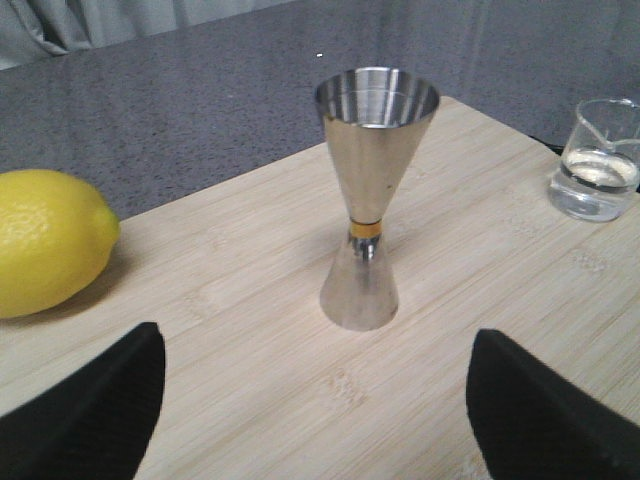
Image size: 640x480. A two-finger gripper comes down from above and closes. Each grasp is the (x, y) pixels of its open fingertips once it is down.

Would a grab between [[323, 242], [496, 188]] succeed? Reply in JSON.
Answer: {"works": false, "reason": "slips"}

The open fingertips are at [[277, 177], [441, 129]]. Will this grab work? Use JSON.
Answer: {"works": true}

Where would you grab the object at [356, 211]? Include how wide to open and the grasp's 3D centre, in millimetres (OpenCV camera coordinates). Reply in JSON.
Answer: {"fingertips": [[286, 151], [455, 168]], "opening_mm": 69, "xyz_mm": [20, -25, 202]}

